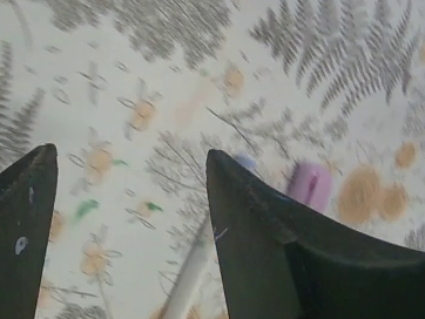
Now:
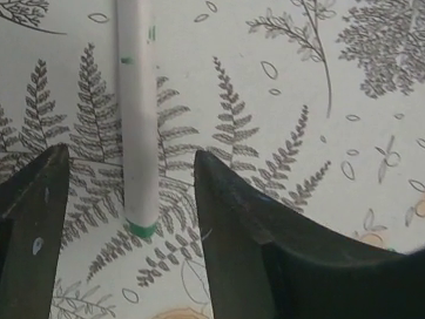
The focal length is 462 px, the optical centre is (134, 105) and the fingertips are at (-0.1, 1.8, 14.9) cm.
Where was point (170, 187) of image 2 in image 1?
out of view
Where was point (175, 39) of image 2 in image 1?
out of view
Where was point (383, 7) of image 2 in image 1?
out of view
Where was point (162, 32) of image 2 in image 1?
out of view
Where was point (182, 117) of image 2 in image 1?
out of view
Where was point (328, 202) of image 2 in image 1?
[50, 125]
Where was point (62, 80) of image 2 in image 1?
out of view
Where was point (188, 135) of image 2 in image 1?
out of view
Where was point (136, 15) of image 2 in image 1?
out of view
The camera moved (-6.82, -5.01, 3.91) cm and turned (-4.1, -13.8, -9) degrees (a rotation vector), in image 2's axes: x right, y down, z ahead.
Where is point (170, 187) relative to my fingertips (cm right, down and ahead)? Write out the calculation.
In image 1: out of view, so can't triangulate
Estimated depth ≈ 18.1 cm
Right of the camera = (x - centre x) · depth / focal length = (170 - 134) · 18.1 / 462 = 1.4 cm
Down from the camera = (y - centre y) · depth / focal length = (187 - 105) · 18.1 / 462 = 3.2 cm
From the fingertips = (right, down, depth) - fingertips = (1.4, 3.2, 18.1) - (-0.1, 1.8, 14.9) = (1.5, 1.4, 3.2) cm
Would closing now pinch that exact spot? no
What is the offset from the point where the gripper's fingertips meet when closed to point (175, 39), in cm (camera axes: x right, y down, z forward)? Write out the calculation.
In image 1: out of view, so can't triangulate
Estimated depth ≈ 16.4 cm
Right of the camera = (x - centre x) · depth / focal length = (175 - 134) · 16.4 / 462 = 1.5 cm
Down from the camera = (y - centre y) · depth / focal length = (39 - 105) · 16.4 / 462 = -2.3 cm
From the fingertips = (right, down, depth) - fingertips = (1.5, -2.3, 16.4) - (-0.1, 1.8, 14.9) = (1.6, -4.1, 1.5) cm
Would closing now pinch that exact spot? no
